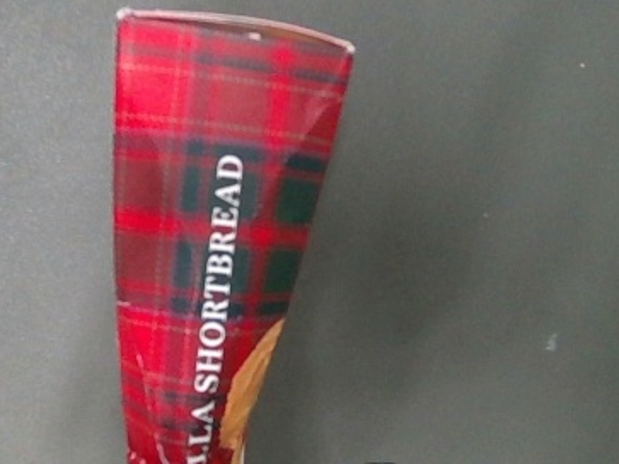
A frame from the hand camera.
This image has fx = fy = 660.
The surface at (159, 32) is 10.4 centimetres above the work surface.
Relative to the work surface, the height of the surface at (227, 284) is 10.9 centimetres.
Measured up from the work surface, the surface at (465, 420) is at 0.0 centimetres.
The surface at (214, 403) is 11.0 centimetres above the work surface.
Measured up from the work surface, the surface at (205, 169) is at 10.7 centimetres.
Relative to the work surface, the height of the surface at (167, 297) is 10.8 centimetres.
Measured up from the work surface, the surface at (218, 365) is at 11.0 centimetres.
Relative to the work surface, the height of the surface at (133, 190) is 10.4 centimetres.
